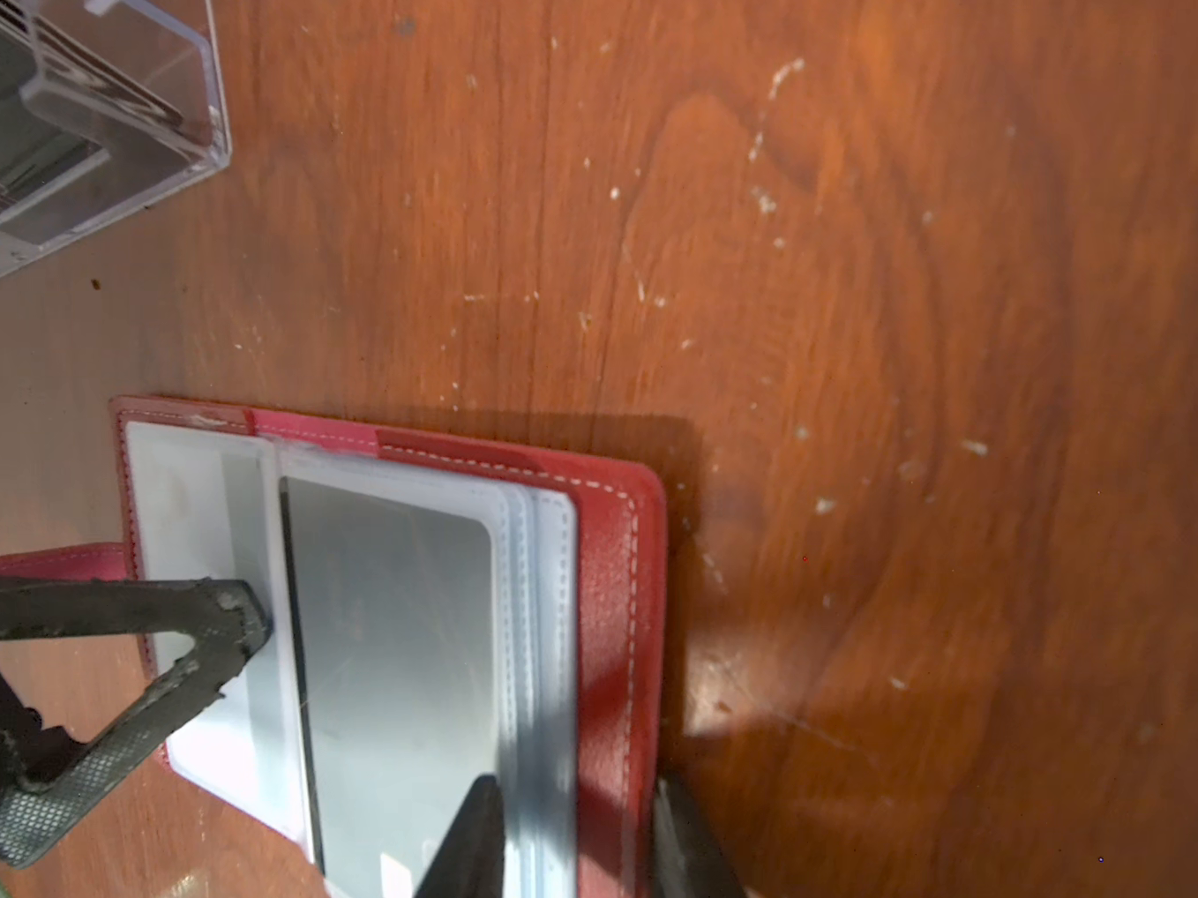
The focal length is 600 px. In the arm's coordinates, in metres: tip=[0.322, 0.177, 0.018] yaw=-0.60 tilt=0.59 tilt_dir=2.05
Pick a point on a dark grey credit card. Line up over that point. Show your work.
Dark grey credit card: pixel (394, 630)
Spot straight below the gripper: (568, 809)
Error right in the image ~ -0.036 m
Error up in the image ~ 0.020 m
Image right, in the arm's axes = (cos(yaw), sin(yaw)) = (cos(-0.60), sin(-0.60)) = (0.825, -0.565)
Image up, in the arm's axes = (-sin(yaw), cos(yaw)) = (0.565, 0.825)
Move = error right * image right + error up * image up = -0.036 * (0.825, -0.565) + 0.020 * (0.565, 0.825) = (-0.018, 0.037) m
Target = tip + move = (0.322, 0.177) + (-0.018, 0.037) = (0.304, 0.214) m
Distance to move = sqrt((-0.018)**2 + 0.037**2) = 0.041 m
Lined up already (within 0.02 m)? 0.041 >= 0.02, so no
